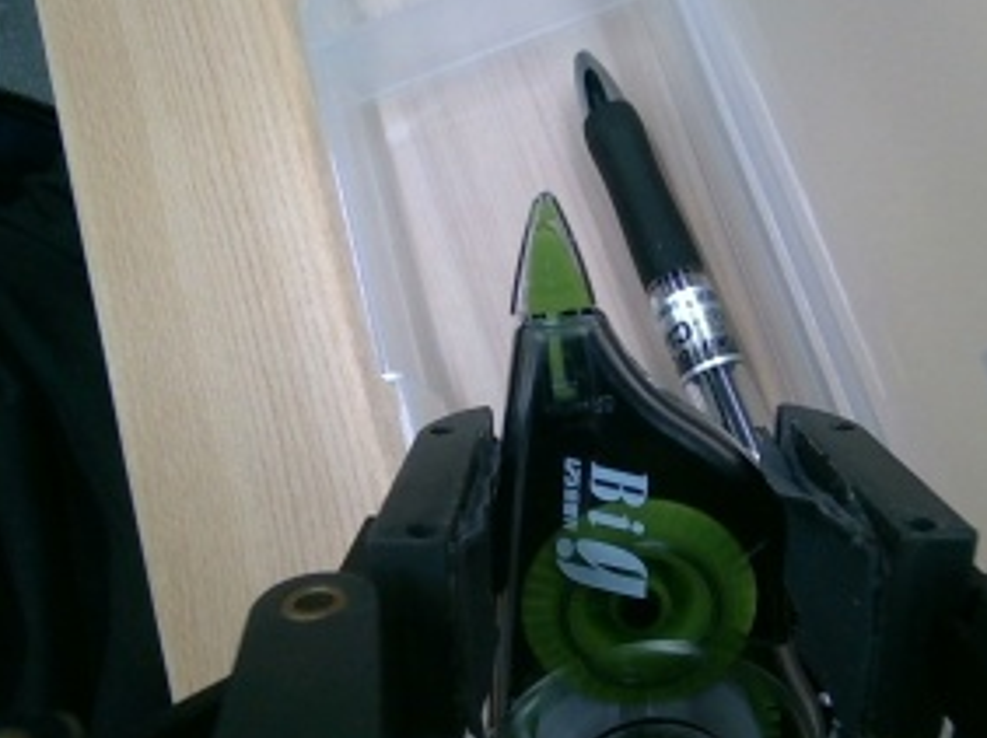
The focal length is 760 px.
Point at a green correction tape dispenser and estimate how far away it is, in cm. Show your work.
Location: (649, 715)
Edge pixels: (505, 512), (778, 512)
Size in the image = 778 - 505 = 273 px
Actual size ~ 3.0 cm
Distance from the camera = focal length * actual size / size in the image = 760 * 3.0 / 273 = 8.4 cm
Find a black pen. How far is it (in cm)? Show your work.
Location: (659, 243)
Edge pixels: (638, 264), (693, 242)
Size in the image = sqrt((693 - 638)**2 + (264 - 242)**2) = 59 px
Actual size ~ 1.1 cm
Distance from the camera = focal length * actual size / size in the image = 760 * 1.1 / 59 = 14.2 cm
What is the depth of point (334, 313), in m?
0.16
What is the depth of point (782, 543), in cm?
8.4
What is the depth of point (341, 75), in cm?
17.3
